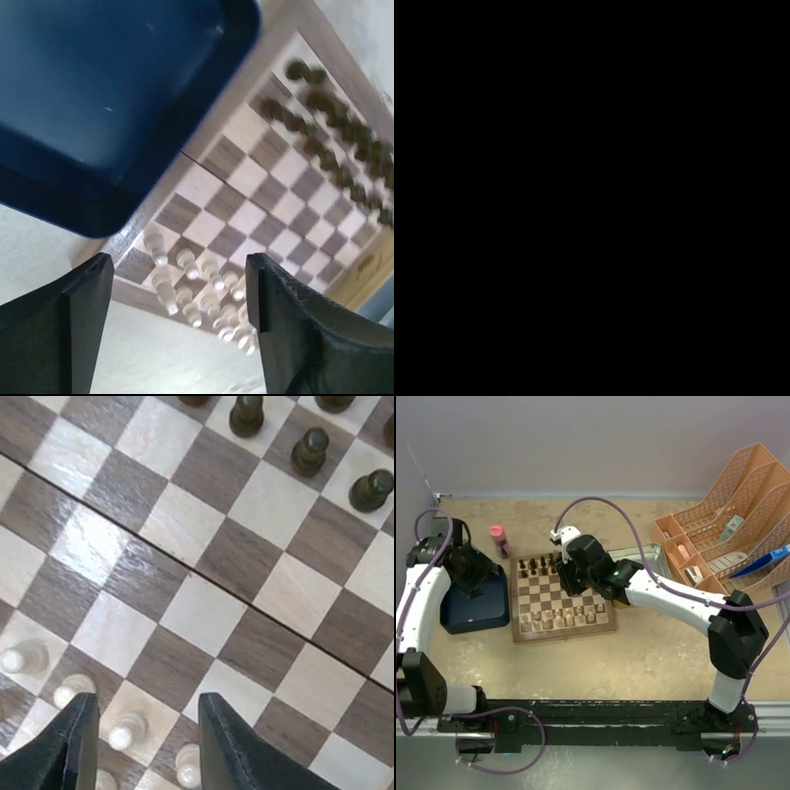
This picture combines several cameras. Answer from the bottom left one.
- distance from camera to the board near (167, 607): 26 cm.
- pixel (174, 620) distance to camera: 26 cm.
- camera depth of pixel (387, 775): 25 cm.
- pixel (312, 644) distance to camera: 26 cm.
- distance from camera to pixel (156, 628): 26 cm.
- estimated depth of pixel (217, 764): 10 cm.
